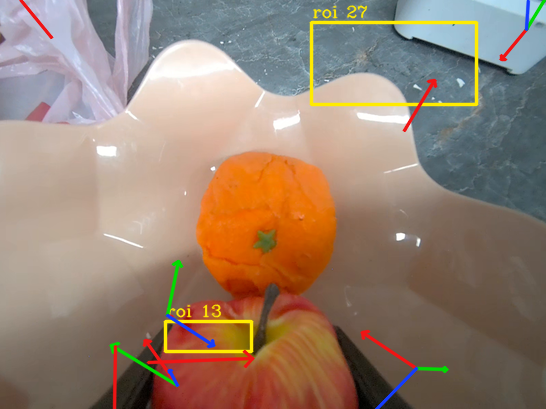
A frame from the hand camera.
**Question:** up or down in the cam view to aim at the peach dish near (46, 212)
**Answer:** Up.

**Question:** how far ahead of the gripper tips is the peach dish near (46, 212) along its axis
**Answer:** About 3.1cm.

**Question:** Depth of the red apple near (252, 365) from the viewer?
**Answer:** About 6.3cm.

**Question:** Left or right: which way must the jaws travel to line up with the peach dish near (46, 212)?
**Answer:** Left.

